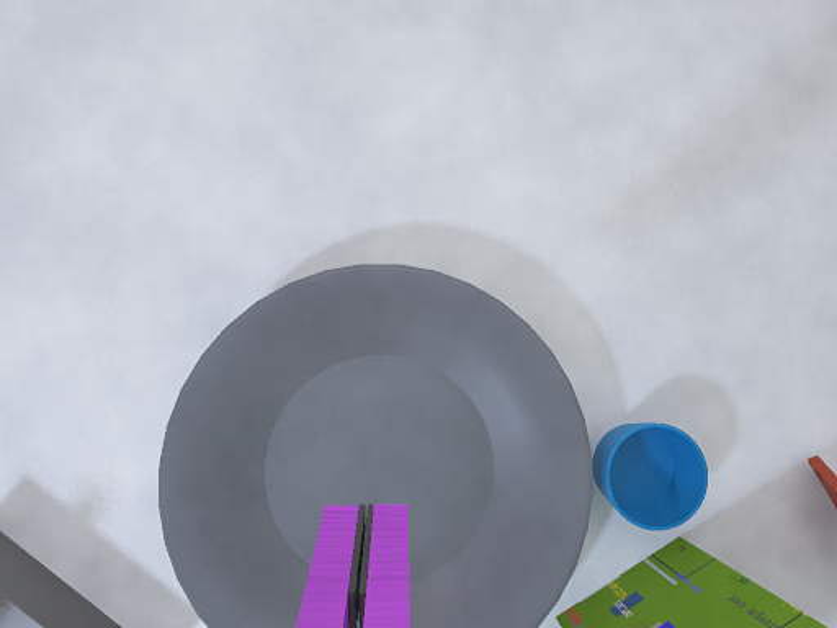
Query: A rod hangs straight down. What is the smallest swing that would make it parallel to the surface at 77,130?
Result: 90°
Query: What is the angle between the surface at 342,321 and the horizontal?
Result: 29°
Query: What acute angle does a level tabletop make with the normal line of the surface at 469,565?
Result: 67°
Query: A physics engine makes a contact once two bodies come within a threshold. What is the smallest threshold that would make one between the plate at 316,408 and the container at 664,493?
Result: 0.6 cm
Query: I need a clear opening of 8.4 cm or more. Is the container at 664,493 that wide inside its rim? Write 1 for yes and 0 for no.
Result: 0
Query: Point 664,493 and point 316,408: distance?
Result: 17.6 cm
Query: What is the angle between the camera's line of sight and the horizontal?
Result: 85°
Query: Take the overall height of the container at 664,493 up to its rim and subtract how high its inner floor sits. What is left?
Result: 2.2 cm
